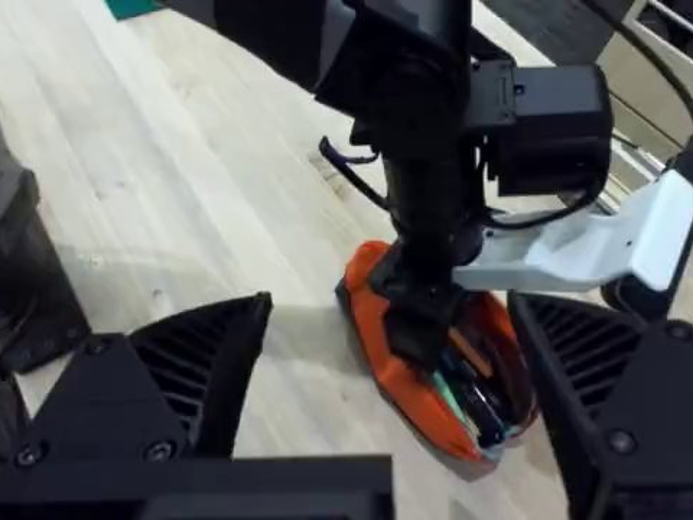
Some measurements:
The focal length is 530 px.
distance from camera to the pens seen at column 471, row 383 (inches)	18.6
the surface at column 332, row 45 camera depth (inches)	8.8
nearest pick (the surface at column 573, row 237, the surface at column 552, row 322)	surface at column 552, row 322
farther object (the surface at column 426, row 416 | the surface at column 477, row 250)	surface at column 426, row 416
